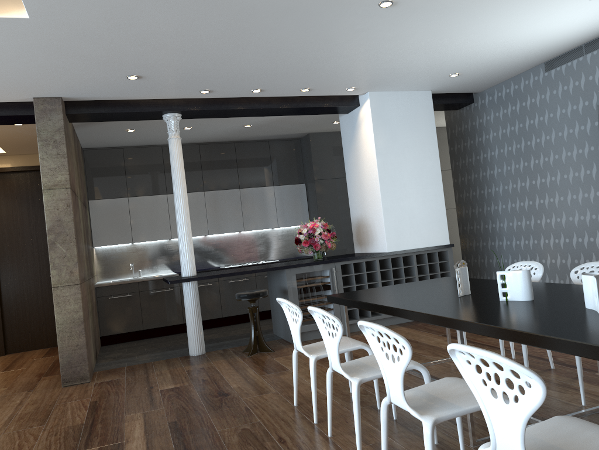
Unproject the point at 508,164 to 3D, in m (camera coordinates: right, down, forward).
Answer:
(2.80, -0.80, 6.94)

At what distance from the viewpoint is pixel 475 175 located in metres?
7.61

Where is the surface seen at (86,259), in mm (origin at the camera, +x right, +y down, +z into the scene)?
(-2715, 437, 6624)

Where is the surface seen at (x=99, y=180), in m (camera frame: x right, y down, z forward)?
(-3.10, -0.69, 8.06)

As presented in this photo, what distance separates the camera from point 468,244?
7930 mm

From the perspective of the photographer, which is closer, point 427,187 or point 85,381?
point 85,381

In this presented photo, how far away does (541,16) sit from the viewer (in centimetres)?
472

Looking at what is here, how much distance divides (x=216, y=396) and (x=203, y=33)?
3.01 meters

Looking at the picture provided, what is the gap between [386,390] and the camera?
237 centimetres

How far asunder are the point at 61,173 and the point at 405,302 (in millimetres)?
3887

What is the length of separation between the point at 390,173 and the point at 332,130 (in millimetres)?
2427

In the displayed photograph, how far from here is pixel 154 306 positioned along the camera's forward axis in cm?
780

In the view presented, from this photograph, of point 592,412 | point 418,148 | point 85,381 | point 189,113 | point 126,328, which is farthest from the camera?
point 126,328

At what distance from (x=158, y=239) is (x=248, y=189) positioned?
1701 millimetres

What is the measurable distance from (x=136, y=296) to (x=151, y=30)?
15.2 ft

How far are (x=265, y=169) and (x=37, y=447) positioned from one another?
600 centimetres

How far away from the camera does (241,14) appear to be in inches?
157

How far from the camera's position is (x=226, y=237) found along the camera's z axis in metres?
9.00

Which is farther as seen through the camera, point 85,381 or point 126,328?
point 126,328

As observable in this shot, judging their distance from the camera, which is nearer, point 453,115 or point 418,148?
point 418,148

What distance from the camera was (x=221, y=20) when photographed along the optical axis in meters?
4.06

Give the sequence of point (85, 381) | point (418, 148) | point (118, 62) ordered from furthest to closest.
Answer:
point (418, 148) → point (85, 381) → point (118, 62)

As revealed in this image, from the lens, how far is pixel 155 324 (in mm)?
7798
